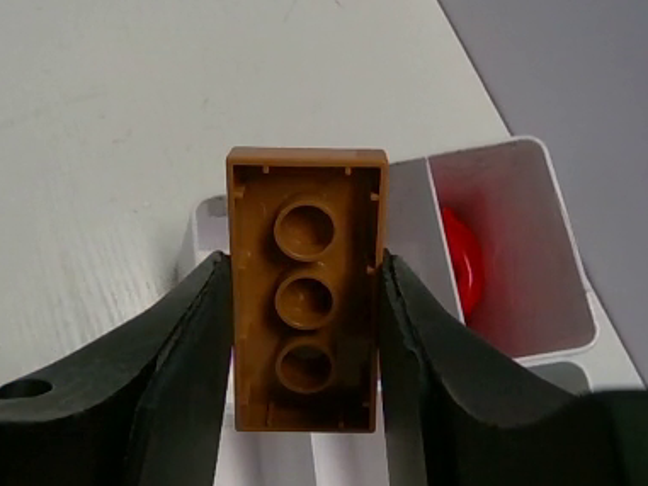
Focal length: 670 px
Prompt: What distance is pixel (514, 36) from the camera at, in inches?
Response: 17.2 inches

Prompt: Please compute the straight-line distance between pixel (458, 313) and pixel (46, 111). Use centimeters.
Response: 25.0 centimeters

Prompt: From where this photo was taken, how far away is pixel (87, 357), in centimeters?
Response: 9.0 centimeters

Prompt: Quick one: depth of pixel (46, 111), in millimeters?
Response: 366 millimeters

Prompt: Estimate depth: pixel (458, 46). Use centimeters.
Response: 48.0 centimeters

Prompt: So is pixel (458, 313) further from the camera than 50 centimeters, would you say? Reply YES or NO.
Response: NO

